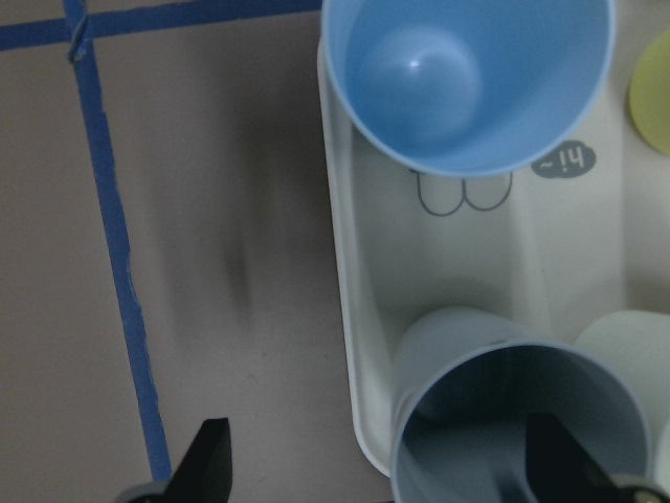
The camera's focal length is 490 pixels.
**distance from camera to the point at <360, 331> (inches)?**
I'd say 8.6 in.

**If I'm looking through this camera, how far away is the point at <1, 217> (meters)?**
Its depth is about 0.215 m.

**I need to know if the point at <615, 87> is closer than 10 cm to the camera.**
Nope.

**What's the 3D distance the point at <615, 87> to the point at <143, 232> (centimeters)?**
Roughly 21.3 cm in a straight line.

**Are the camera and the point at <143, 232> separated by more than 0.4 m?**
Nope.

